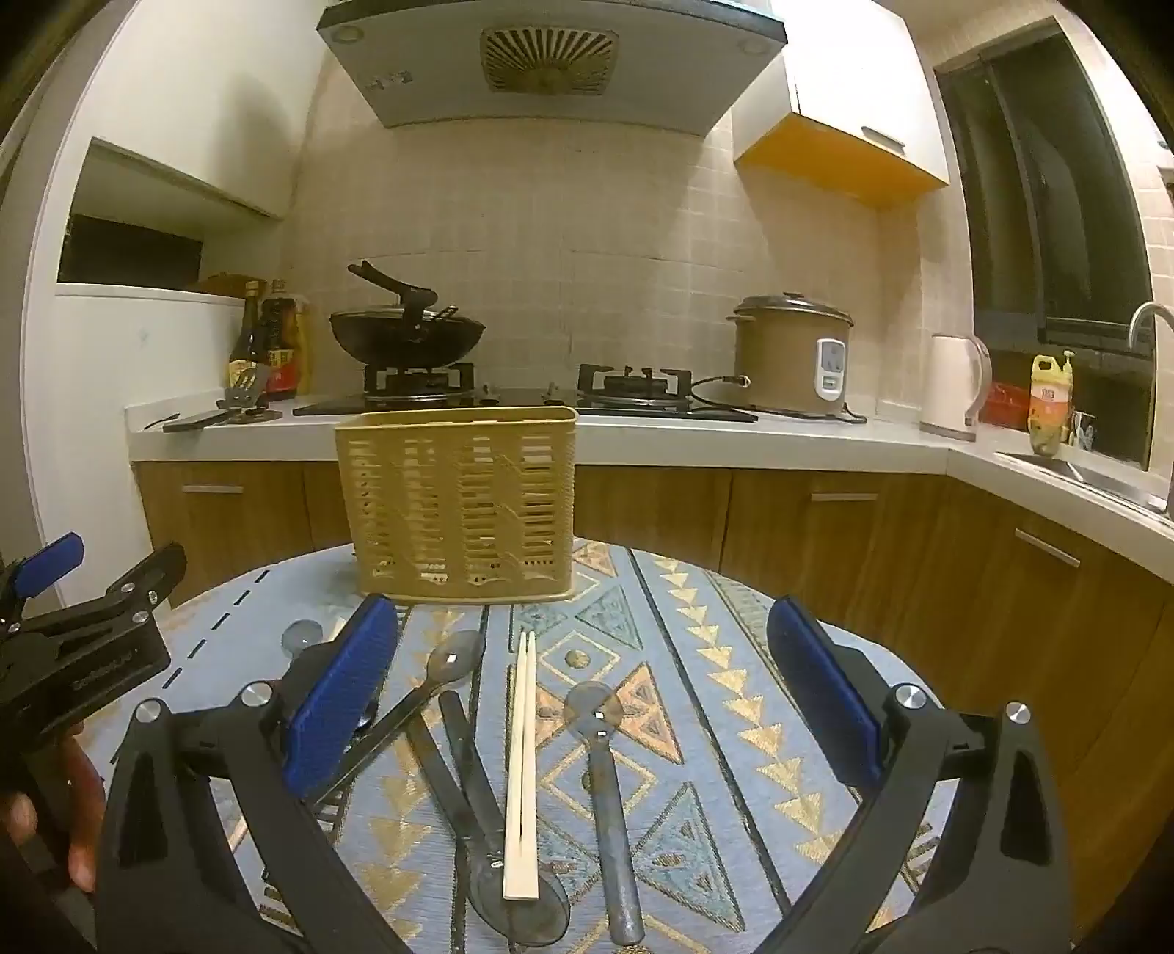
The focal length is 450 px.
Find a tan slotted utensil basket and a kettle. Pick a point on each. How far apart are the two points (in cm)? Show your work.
Tan slotted utensil basket: at (458, 498), depth ≈ 32.4 cm
Kettle: at (955, 389), depth ≈ 76.2 cm
Gap across the image ≈ 96.9 cm
Depth gap = 76.2 - 32.4 = 43.8 cm
Straight-line distance = √(gap across the image² + depth gap²) = √(96.9² + 43.8²) = 106.3 cm
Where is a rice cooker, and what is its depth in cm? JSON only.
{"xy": [792, 339], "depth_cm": 80.6}
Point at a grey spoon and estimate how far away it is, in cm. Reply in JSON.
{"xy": [593, 710], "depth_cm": 24.0}
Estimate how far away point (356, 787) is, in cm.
16.7
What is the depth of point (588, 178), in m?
0.99
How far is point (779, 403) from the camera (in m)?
0.85
